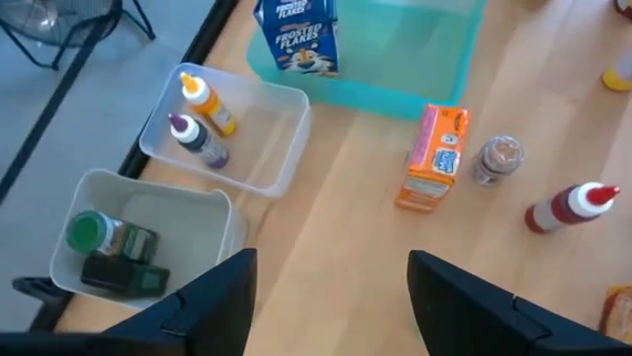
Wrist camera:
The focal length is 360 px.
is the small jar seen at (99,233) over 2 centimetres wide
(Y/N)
Y

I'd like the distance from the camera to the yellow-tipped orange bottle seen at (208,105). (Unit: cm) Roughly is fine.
41 centimetres

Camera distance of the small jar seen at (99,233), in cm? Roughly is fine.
36 centimetres

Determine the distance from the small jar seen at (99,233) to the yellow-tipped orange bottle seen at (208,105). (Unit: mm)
181 millimetres

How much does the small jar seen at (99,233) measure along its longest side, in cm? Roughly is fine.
10 centimetres

